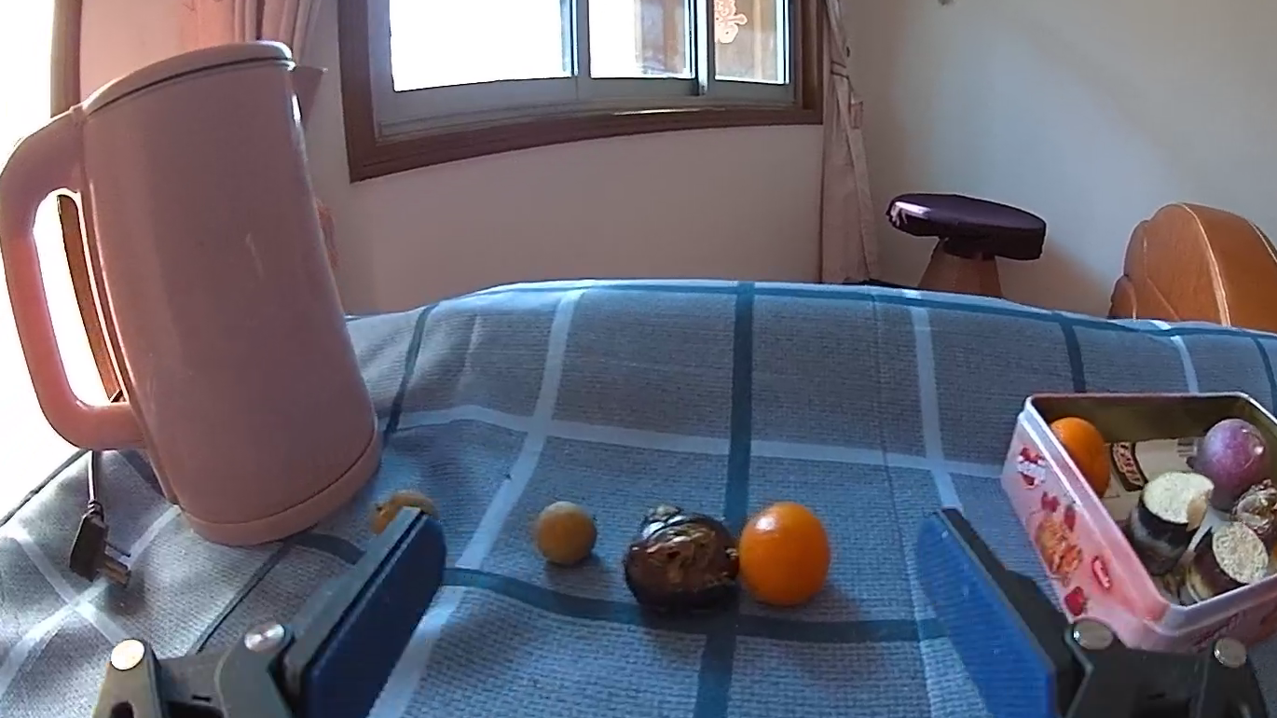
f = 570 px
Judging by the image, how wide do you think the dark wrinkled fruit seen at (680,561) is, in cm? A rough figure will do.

4 cm

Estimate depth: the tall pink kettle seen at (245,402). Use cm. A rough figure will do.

20 cm

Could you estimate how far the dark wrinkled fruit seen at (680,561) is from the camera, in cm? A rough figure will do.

19 cm

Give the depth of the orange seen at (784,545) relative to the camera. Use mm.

194 mm

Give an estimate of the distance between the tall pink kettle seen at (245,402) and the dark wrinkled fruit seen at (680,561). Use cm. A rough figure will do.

20 cm

